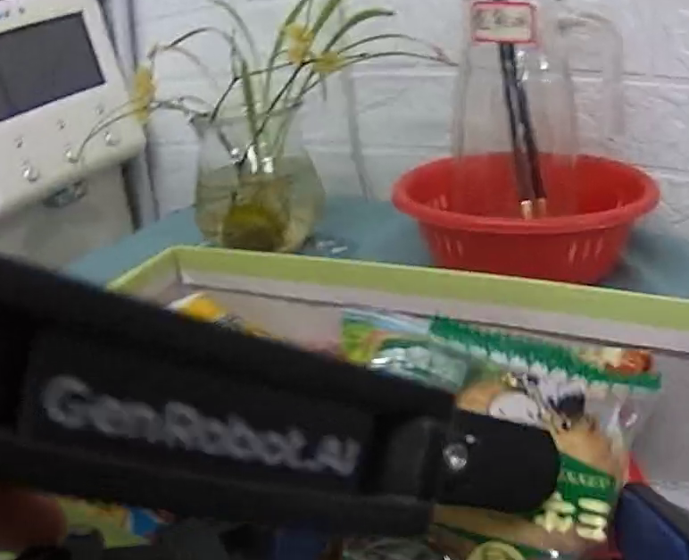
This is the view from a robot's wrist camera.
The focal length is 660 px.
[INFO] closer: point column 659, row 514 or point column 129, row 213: Point column 659, row 514.
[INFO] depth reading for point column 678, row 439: 22.9 cm.
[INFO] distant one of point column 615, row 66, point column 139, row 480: Point column 615, row 66.
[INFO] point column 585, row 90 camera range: 41.5 cm.
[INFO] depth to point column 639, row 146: 48.2 cm.
